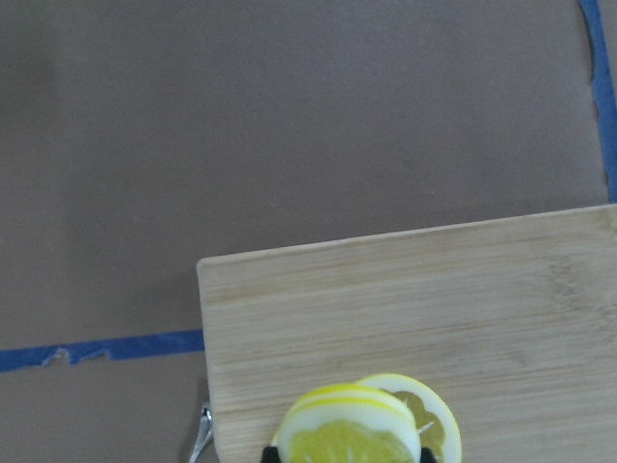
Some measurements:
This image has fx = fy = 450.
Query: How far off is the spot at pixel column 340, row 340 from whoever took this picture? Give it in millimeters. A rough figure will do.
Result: about 191 millimetres
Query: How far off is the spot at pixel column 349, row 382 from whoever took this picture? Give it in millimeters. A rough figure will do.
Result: about 189 millimetres
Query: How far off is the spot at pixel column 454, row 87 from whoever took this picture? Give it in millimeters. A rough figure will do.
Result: about 218 millimetres
